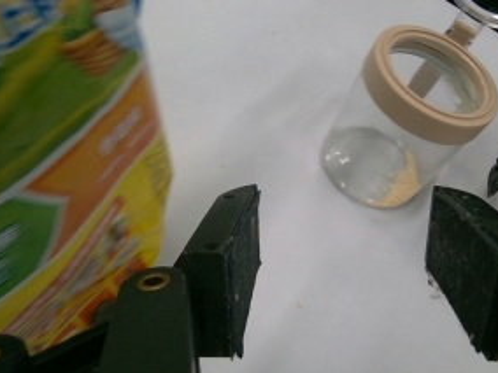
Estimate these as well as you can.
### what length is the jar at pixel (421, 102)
It comes to about 11.8 cm.

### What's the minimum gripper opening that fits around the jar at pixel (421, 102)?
I'd put it at 7.1 cm.

